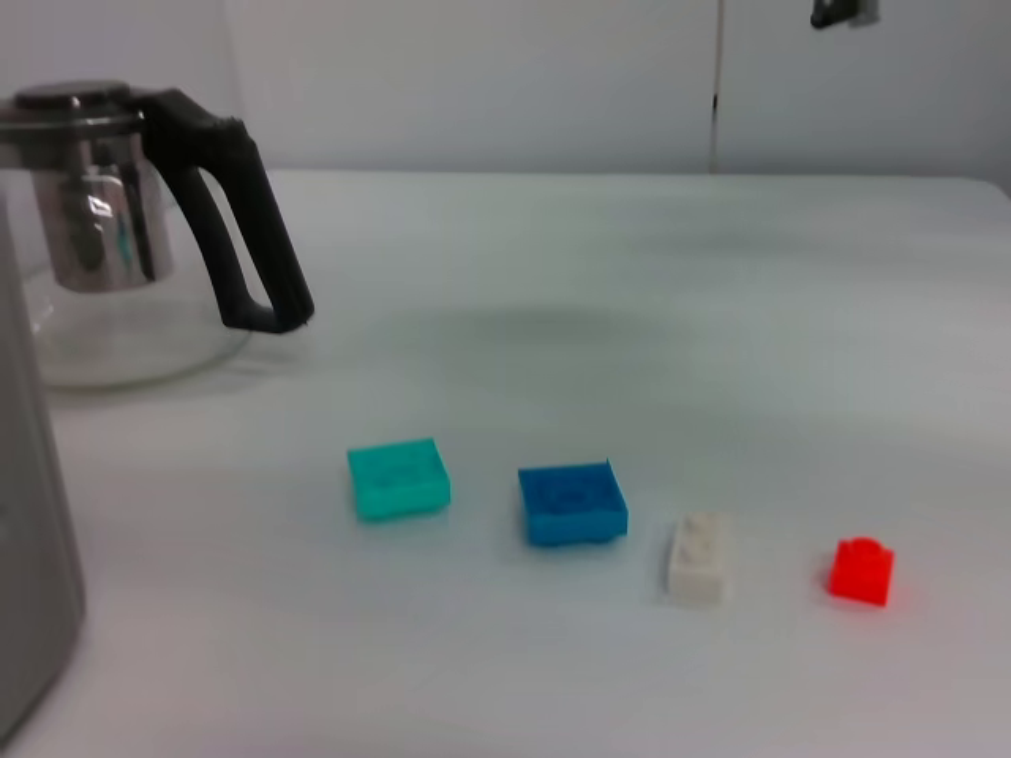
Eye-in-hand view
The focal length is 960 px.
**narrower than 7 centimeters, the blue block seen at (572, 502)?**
yes

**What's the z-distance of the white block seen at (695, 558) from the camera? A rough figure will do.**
I'd estimate 28 centimeters.

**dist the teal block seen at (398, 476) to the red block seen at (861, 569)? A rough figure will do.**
About 15 centimeters, straight-line.

